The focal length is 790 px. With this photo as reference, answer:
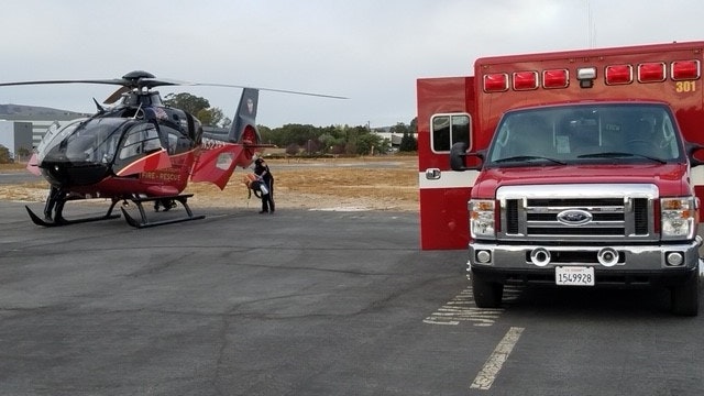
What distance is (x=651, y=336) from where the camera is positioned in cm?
673

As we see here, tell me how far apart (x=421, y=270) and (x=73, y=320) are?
488 centimetres

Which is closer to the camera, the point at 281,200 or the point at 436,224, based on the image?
the point at 436,224

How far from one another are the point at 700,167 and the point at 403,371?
4.93 m

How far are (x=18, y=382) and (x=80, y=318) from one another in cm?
241

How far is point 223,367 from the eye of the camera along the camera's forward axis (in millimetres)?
5988

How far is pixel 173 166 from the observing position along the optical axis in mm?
20312

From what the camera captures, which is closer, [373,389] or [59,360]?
[373,389]

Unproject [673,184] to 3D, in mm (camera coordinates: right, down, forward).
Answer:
(2826, -121, 6926)

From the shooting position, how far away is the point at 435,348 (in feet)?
21.2

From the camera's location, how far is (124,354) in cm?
647

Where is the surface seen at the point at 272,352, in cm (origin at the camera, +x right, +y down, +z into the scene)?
(-65, 126, 643)

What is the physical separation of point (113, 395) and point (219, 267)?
638cm

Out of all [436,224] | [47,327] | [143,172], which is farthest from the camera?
[143,172]

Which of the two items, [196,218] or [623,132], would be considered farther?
[196,218]

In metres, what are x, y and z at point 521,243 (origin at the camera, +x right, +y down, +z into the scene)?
(1.57, 0.42, 7.26)

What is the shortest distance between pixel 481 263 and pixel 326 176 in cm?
3547

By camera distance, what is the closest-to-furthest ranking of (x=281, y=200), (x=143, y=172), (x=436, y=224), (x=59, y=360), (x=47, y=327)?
(x=59, y=360)
(x=47, y=327)
(x=436, y=224)
(x=143, y=172)
(x=281, y=200)

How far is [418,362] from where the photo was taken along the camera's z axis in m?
6.02

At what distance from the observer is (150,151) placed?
1902 centimetres

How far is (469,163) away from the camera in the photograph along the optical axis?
9695 mm

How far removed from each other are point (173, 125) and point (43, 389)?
609 inches

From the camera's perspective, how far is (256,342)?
681 cm
